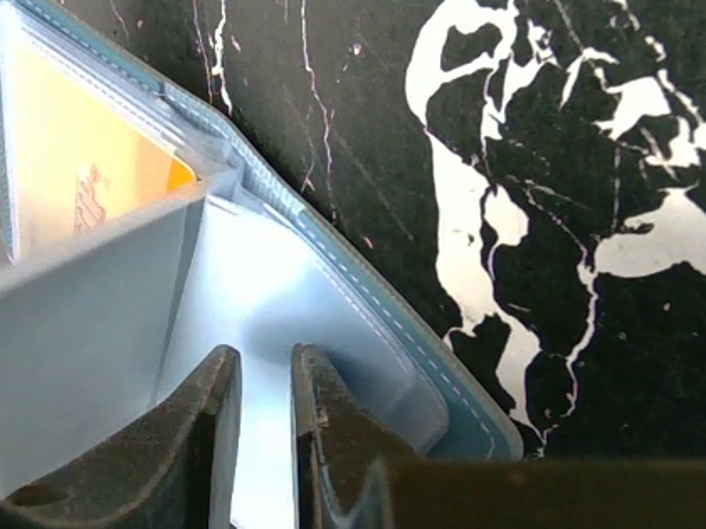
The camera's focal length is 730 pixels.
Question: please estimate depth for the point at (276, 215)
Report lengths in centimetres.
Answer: 14.1 centimetres

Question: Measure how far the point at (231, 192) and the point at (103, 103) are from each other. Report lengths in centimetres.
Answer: 3.5 centimetres

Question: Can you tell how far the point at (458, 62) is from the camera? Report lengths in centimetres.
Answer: 10.4 centimetres

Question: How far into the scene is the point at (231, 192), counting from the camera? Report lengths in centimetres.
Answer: 14.8 centimetres

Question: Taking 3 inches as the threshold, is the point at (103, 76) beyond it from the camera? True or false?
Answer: True

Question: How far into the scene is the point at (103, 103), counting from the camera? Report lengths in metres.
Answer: 0.153 metres

